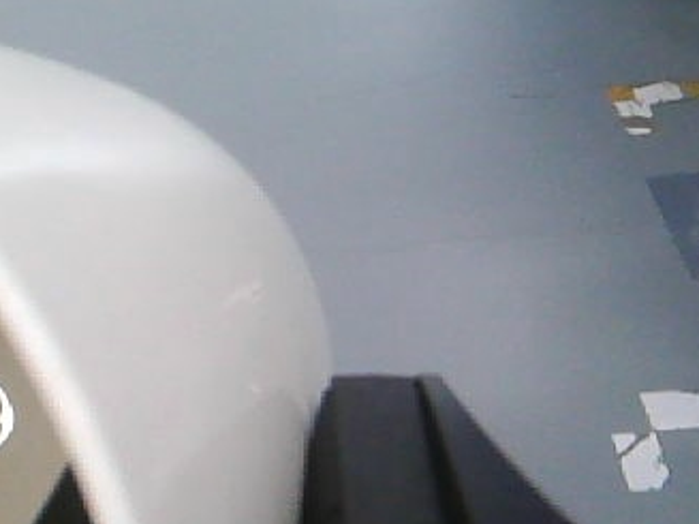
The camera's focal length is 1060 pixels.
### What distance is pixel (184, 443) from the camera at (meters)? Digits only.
0.09

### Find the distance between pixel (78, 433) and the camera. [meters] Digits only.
0.08

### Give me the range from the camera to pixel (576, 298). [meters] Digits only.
1.33

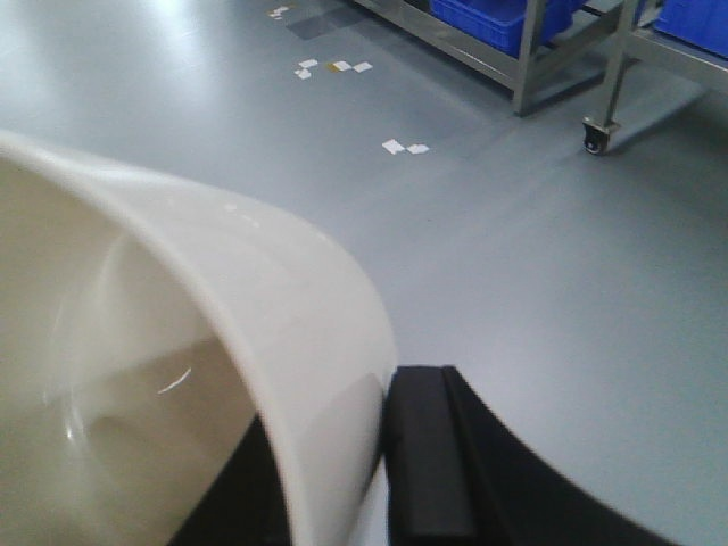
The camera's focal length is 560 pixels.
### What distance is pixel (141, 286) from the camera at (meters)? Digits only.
0.18

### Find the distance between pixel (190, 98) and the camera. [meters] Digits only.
2.03

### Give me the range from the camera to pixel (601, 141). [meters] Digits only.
1.64

